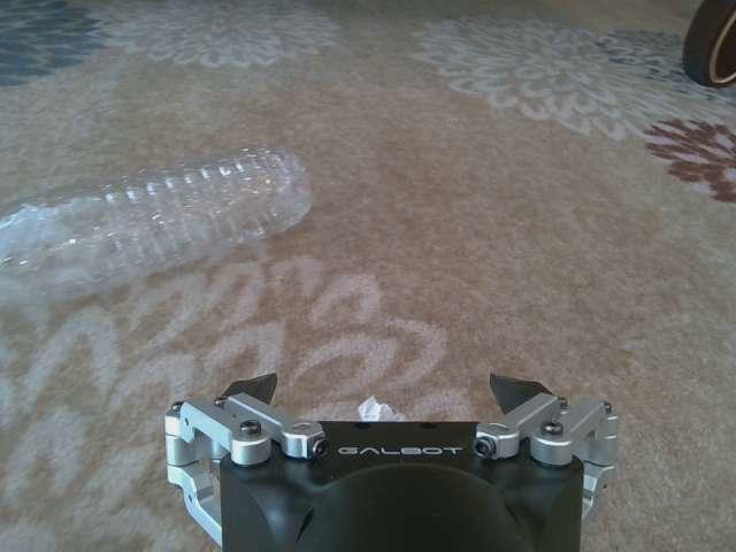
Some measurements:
- I want to know how far point (546, 257) is from the carpet @ (483, 229).
[A] 30 millimeters
[B] 53 millimeters
- B
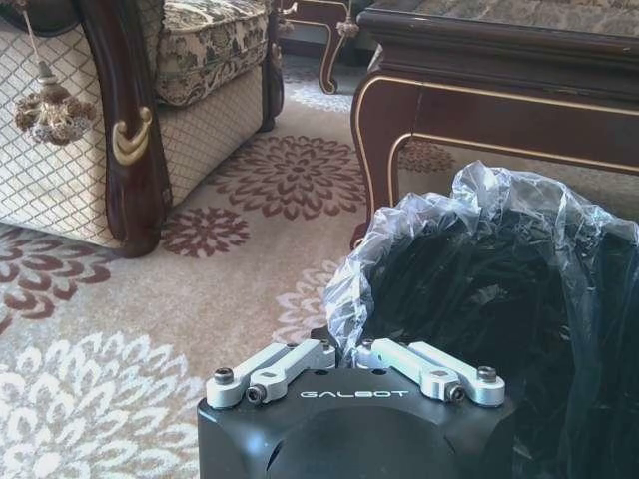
- I want to know how far point (214, 316) is from point (256, 132).
[A] 854 millimeters
[B] 1216 millimeters
- A
